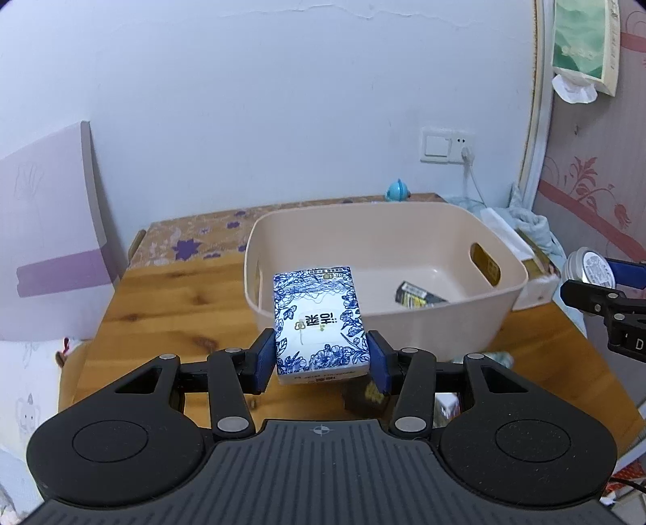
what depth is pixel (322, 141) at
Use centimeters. 63.3
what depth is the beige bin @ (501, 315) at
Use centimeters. 27.2
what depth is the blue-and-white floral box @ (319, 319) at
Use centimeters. 14.6
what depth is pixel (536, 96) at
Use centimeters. 61.8
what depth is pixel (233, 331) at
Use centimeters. 37.2
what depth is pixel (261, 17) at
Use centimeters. 44.5
